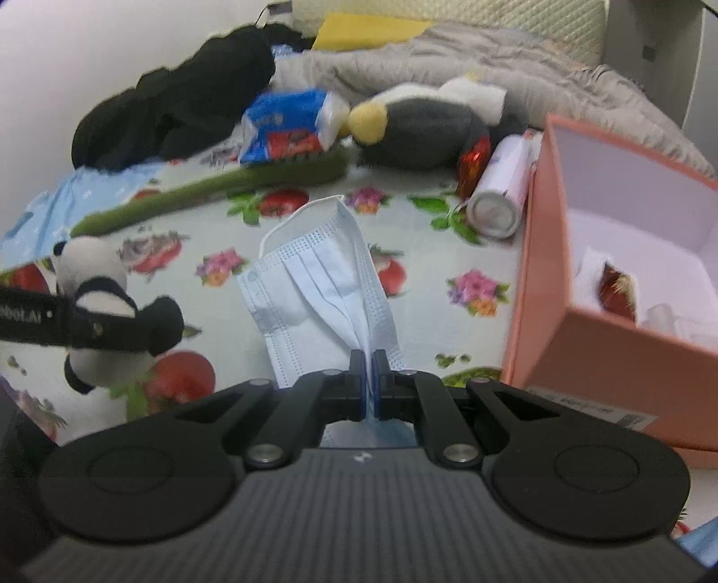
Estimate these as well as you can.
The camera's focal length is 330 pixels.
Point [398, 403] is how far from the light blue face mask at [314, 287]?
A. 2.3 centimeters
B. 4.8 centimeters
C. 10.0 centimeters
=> C.
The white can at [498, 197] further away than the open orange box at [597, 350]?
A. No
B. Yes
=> B.
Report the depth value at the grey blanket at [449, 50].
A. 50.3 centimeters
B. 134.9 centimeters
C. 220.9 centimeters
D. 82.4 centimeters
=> D.
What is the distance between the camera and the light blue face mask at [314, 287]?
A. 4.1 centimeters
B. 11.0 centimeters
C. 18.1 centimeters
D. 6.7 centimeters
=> C.
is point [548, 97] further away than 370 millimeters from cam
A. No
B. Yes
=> B.
